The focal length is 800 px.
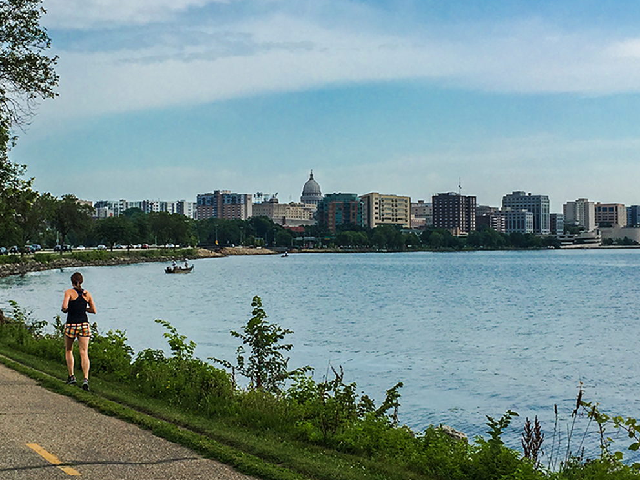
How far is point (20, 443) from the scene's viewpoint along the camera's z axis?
34.6 feet

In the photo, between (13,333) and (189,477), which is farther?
(13,333)

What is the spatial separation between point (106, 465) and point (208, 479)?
1341 millimetres

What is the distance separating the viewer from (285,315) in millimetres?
49804

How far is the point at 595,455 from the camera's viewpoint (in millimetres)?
18279

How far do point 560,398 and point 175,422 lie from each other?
15995 millimetres

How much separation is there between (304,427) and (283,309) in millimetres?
42510

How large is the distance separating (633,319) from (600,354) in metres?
17.1

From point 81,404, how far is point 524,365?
72.0ft

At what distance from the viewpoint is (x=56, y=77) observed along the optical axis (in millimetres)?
32267

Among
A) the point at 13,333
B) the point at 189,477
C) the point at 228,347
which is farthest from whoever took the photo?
the point at 228,347

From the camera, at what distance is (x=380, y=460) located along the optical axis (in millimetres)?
11121

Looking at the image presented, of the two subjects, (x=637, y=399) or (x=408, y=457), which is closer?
(x=408, y=457)

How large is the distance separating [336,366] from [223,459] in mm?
19895

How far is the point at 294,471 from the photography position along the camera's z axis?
1000cm

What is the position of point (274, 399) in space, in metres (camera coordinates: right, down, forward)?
(-0.82, 2.85, 14.29)

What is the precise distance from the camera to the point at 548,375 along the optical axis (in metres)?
29.4

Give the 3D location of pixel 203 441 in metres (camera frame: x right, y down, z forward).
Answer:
(-1.60, 2.77, 10.97)

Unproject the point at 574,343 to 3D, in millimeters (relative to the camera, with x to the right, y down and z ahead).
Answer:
(12209, 4966, 39145)

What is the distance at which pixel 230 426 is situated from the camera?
41.3ft

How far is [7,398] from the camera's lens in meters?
13.5

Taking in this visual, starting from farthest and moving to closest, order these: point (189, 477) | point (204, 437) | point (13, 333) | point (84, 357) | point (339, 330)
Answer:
1. point (339, 330)
2. point (13, 333)
3. point (84, 357)
4. point (204, 437)
5. point (189, 477)
